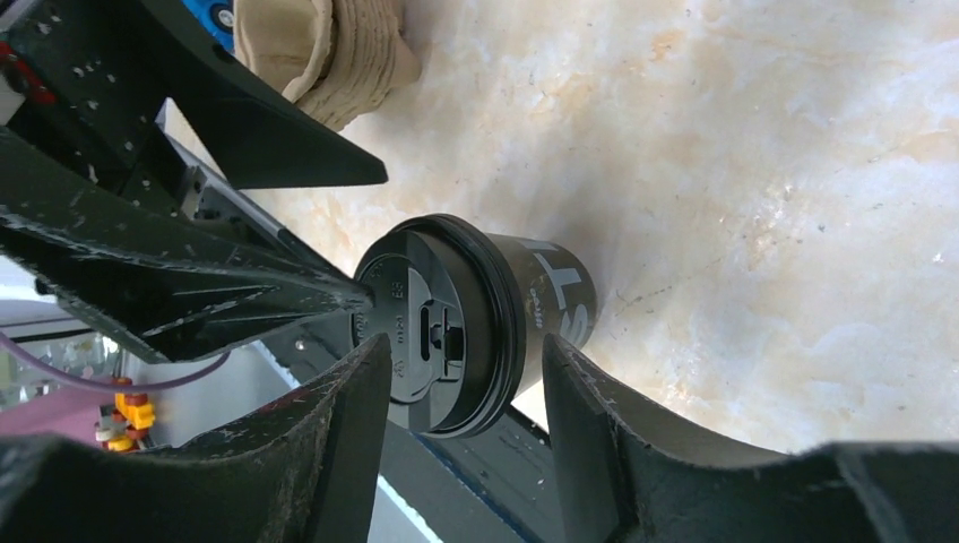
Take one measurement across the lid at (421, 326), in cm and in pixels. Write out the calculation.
True span ≈ 7.7 cm
Edge pixels: (407, 230), (437, 434)
Span in the image = √((437 - 407)² + (434 - 230)²) = 206 px
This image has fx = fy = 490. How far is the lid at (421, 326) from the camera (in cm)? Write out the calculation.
Distance from the camera = focal length × true span / span in the image = 490 × 7.7 / 206 = 18.3 cm
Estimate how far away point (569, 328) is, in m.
0.216
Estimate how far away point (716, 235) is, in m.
0.215
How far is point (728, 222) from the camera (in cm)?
21.2
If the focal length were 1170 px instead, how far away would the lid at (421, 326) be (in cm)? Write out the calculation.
Distance from the camera = focal length × true span / span in the image = 1170 × 7.7 / 206 = 43.7 cm
